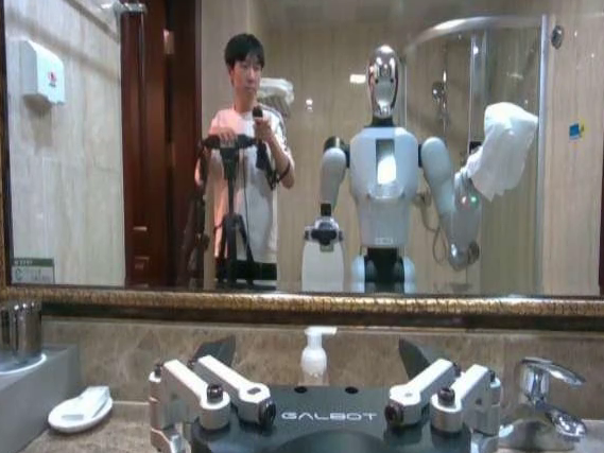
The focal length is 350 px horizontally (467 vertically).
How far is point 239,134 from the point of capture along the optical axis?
1644 millimetres

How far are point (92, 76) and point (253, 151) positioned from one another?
2.411ft

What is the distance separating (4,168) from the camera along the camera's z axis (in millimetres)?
671

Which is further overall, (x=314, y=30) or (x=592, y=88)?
(x=314, y=30)

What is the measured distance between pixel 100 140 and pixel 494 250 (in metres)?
2.54

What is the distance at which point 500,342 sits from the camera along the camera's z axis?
64.4 centimetres

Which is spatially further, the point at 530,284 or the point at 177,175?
the point at 530,284

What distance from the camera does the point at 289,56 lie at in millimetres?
2546

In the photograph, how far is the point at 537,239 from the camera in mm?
2198

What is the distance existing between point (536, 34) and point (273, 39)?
5.609 feet

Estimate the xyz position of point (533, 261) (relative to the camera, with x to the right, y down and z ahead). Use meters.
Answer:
(1.499, 0.171, 2.236)

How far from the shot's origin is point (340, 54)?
2523 millimetres

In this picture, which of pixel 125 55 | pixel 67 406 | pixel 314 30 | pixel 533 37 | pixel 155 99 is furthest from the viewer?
pixel 314 30

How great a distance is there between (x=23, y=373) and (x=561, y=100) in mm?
2516

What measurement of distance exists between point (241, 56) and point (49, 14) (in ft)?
2.63

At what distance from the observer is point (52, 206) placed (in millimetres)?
935

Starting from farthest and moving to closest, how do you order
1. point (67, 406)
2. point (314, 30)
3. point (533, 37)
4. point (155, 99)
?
point (314, 30) → point (533, 37) → point (155, 99) → point (67, 406)

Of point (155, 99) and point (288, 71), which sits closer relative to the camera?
point (155, 99)

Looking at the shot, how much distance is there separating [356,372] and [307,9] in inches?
90.40

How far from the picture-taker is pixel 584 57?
1.83 metres

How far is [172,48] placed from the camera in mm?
1878

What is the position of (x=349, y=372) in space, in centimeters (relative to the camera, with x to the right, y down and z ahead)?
(8.9, 20.9, 65.0)

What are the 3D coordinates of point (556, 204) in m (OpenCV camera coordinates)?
(1.501, -0.098, 2.036)
